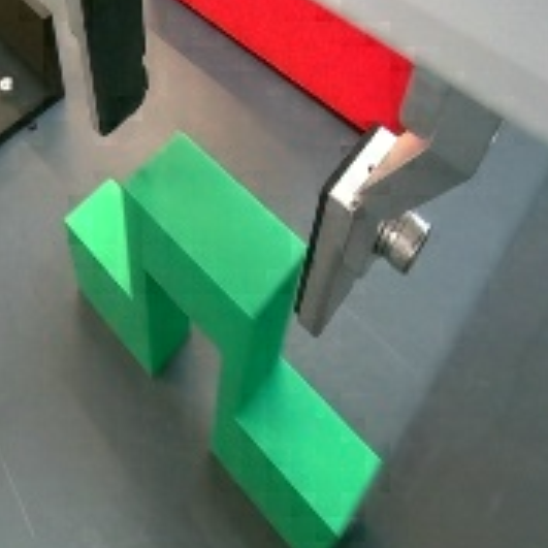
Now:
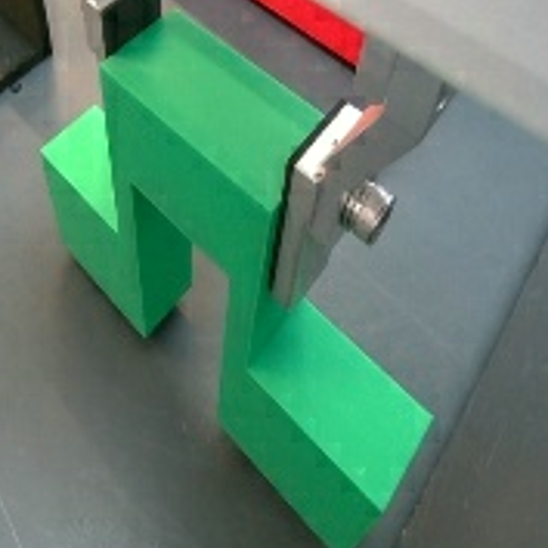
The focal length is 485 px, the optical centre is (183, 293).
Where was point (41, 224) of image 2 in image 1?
[52, 248]
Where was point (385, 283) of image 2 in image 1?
[353, 306]
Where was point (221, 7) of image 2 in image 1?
[217, 55]
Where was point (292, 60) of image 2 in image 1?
[279, 104]
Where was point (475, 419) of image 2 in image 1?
[422, 426]
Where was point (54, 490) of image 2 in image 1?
[58, 476]
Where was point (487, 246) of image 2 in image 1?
[446, 275]
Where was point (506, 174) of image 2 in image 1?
[467, 211]
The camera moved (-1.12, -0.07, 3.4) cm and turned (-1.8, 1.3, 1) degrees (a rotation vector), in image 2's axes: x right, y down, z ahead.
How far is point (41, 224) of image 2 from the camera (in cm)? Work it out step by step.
Same point in image 1: (52, 248)
Lens distortion: small, but non-square pixels can throw off triangulation
Estimated depth ≈ 25.0 cm
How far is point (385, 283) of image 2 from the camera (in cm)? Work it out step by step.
Same point in image 1: (353, 306)
Lens distortion: small
With the camera's turn undone = (353, 306) rotated by (1.8, -1.3, -1) degrees = (341, 288)
Shift in x = 341 − 385 = -44 px
Pixels from centre = 341 − 183 = 158 px
Depth = (focal length × move right − pixels from centre × move ahead) / shift = (485 × (-1.12) − 158 × 3.4) / (-44) = (-543.2 − 537.2) / (-44) = -1080.4 / (-44) = 24.6 cm
